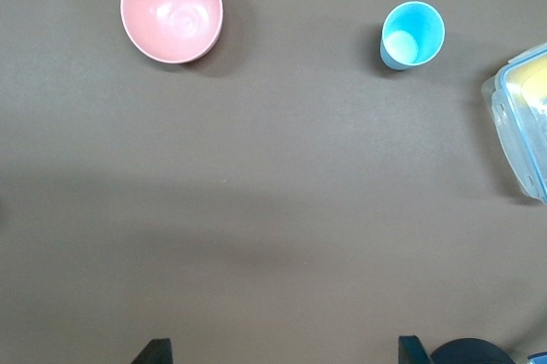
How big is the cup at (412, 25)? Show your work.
Real span ~ 8.8 cm
Opposite edges: (412, 1), (412, 66)
Span in the image = 66 - 1 = 65 px
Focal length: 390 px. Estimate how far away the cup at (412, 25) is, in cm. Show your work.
Depth = focal length * real span / span in the image = 390 * 8.8 / 65 = 52.8 cm
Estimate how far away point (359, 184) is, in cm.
58.0
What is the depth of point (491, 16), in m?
0.544
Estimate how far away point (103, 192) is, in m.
0.588
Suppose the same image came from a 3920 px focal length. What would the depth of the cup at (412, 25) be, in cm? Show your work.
Depth = focal length * real span / span in the image = 3920 * 8.8 / 65 = 530.7 cm
